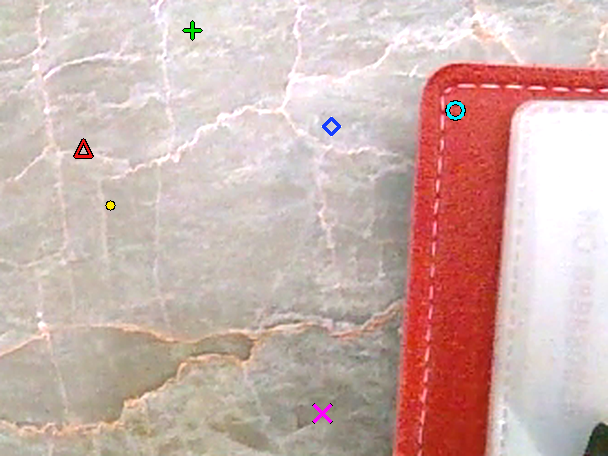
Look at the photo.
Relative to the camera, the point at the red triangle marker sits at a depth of 119 mm.
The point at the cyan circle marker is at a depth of 103 mm.
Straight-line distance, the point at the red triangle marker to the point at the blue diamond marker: 42 mm.
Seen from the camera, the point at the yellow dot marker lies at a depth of 118 mm.
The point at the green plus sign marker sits 114 mm from the camera.
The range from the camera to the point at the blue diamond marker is 111 mm.
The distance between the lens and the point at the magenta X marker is 113 mm.
